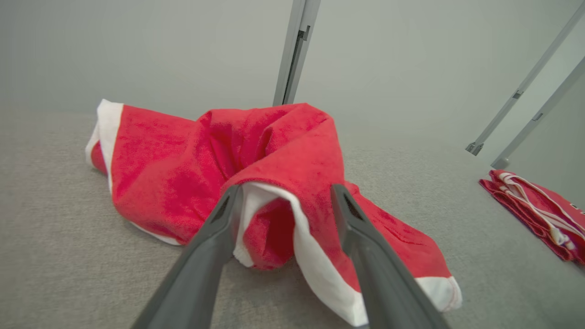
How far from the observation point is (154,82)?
52.7cm

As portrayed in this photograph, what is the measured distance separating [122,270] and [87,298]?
0.074ft

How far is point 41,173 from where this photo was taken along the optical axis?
0.19 m

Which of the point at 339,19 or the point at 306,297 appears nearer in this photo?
the point at 306,297

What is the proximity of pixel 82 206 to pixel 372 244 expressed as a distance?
0.22 metres

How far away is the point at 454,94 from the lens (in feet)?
2.72

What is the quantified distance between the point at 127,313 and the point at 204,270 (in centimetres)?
11.2

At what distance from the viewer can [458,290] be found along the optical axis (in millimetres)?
175

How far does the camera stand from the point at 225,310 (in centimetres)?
14.4

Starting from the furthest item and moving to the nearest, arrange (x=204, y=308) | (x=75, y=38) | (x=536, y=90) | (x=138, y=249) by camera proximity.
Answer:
(x=536, y=90), (x=75, y=38), (x=138, y=249), (x=204, y=308)

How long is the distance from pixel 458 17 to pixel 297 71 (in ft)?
1.70

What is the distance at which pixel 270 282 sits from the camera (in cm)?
16.4

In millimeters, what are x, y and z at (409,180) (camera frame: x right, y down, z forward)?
(172, 9, 328)

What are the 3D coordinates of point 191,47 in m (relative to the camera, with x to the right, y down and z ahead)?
(-0.230, -0.291, 0.509)

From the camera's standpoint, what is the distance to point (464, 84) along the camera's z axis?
0.81 meters

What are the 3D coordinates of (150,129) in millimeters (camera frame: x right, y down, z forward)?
(-126, -40, 198)

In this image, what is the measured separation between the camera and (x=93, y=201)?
182 millimetres

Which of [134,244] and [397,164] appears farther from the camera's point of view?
[397,164]

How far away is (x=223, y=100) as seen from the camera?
608 millimetres

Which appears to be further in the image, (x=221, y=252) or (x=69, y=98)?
(x=69, y=98)

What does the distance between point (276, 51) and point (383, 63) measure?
339 mm

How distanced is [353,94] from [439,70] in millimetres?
318

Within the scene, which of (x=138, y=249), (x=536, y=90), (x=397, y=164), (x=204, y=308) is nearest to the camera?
(x=204, y=308)
